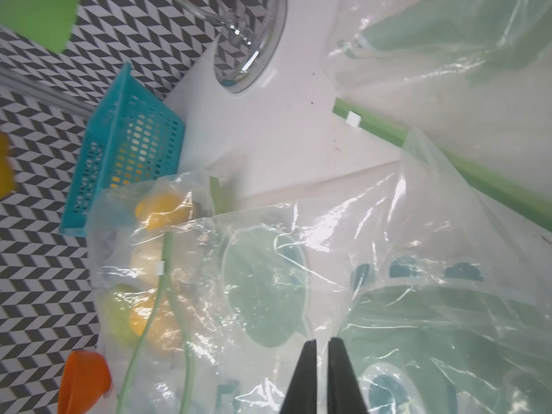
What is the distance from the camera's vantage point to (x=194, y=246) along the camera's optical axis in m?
0.269

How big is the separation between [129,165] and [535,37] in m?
0.455

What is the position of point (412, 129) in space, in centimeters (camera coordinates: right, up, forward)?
(9.4, 5.0, 15.0)

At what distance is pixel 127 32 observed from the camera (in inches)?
19.02

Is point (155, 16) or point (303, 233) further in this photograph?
point (155, 16)

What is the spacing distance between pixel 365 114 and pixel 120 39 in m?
0.543

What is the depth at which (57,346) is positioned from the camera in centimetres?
56.5

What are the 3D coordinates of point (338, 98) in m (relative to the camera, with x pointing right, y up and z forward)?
(0.058, 0.091, 0.206)

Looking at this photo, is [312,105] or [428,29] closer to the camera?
[428,29]

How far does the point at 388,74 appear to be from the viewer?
0.173 meters

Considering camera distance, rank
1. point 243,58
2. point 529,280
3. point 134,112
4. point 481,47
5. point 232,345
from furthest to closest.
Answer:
point 134,112
point 243,58
point 232,345
point 481,47
point 529,280

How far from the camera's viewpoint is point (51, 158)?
2.041 ft

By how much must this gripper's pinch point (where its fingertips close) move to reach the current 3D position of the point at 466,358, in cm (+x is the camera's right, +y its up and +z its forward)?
(8.0, -1.9, 1.3)

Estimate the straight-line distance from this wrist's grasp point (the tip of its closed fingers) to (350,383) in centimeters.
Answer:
2.7

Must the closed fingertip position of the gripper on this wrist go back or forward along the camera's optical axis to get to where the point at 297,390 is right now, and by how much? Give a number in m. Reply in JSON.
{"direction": "back", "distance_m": 0.026}

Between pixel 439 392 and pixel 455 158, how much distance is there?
124 mm

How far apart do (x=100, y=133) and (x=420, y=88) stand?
67.0 centimetres

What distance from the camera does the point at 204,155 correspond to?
1.232ft

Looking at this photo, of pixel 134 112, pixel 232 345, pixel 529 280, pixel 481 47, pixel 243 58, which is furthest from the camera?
pixel 134 112

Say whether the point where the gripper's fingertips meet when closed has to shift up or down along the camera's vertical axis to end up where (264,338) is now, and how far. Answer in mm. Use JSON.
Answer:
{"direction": "down", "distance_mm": 57}

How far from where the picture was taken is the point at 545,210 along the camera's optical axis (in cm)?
9.9

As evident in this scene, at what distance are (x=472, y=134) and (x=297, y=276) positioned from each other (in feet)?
0.504

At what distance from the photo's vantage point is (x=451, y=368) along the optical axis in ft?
0.359

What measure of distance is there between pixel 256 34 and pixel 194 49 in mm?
249

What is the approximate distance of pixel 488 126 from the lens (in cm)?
12.2

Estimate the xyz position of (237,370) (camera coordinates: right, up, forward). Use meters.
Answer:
(-0.035, -0.143, 0.219)
